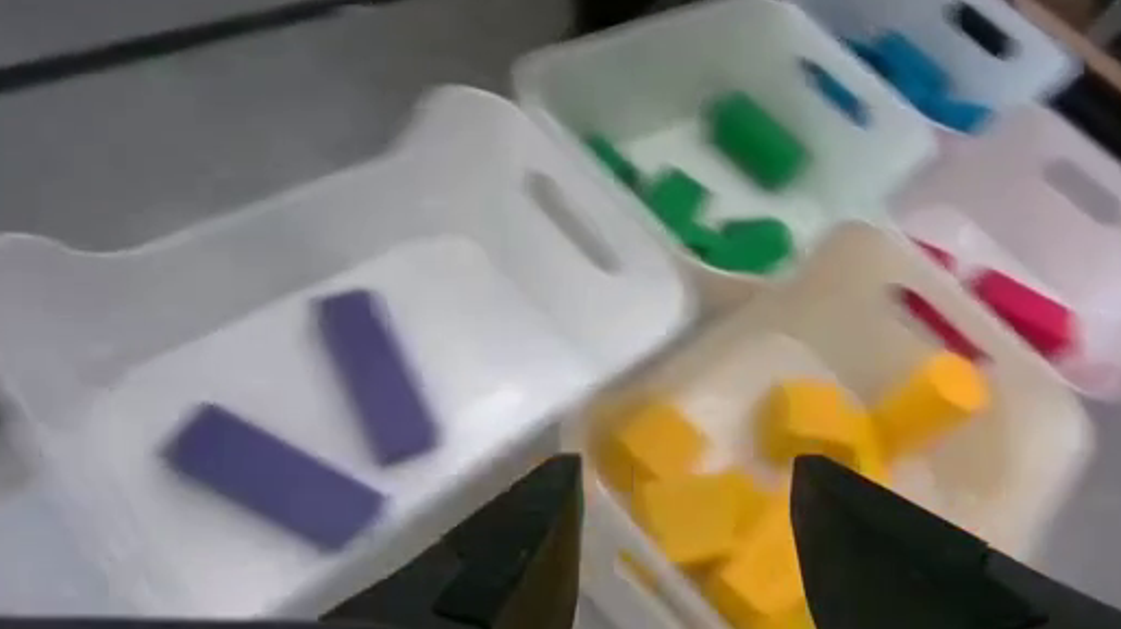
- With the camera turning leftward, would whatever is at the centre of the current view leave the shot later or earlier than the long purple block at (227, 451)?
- earlier
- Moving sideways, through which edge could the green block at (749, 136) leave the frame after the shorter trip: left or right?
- right
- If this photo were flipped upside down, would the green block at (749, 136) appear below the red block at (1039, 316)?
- yes
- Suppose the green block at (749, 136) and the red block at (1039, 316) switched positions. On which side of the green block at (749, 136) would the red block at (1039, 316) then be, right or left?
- left
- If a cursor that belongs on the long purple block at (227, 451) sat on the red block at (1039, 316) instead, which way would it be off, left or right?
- right
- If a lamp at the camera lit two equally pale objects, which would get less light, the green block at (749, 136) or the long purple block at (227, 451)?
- the green block
